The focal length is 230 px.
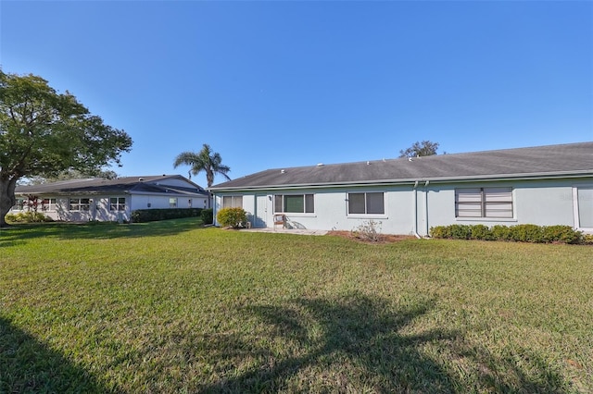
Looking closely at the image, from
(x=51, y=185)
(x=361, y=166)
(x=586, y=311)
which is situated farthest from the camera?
(x=51, y=185)

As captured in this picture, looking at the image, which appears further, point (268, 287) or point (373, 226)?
point (373, 226)

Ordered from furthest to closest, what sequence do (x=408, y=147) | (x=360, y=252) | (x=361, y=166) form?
1. (x=408, y=147)
2. (x=361, y=166)
3. (x=360, y=252)

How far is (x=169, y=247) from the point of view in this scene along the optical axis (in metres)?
8.20

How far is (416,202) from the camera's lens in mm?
10734

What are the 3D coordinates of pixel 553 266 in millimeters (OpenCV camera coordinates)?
(6309, 1716, 5645)

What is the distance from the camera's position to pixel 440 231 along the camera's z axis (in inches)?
388

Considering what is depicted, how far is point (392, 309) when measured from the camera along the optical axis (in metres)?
3.55

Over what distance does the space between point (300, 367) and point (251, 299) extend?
177cm

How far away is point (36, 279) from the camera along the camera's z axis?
4.82 meters

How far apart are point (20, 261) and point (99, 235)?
18.3ft

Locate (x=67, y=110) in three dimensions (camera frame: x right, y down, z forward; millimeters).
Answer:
(-15233, -5755, 15281)

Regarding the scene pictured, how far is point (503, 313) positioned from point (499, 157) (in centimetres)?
1168

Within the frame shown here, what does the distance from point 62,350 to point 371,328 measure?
3.62 m

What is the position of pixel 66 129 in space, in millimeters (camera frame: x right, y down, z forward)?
(-13441, -3921, 13430)

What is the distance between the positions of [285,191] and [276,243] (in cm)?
506

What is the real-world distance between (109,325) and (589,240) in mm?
13990

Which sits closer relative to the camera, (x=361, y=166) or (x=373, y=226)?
(x=373, y=226)

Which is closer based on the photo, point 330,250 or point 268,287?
point 268,287

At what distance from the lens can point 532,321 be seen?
3.16 meters

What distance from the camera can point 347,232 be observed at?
37.7 ft

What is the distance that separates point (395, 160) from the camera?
50.2 ft

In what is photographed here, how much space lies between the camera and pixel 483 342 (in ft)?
8.92
